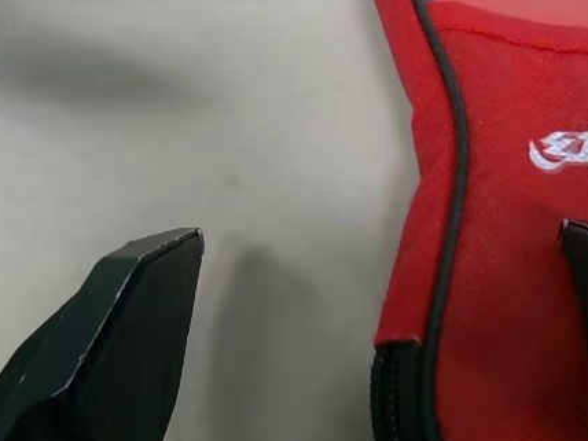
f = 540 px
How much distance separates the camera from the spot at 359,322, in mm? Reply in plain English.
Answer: From where the picture was taken, the spot at 359,322 is about 108 mm away.
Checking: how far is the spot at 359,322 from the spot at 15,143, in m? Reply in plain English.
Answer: Measured in 3D, the distance from the spot at 359,322 to the spot at 15,143 is 0.090 m.
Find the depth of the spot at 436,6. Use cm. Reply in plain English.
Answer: From the viewpoint of this photo, the spot at 436,6 is 13.5 cm away.
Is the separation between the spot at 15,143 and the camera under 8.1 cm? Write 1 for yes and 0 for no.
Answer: 0
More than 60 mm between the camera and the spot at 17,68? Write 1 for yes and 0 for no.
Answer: 1
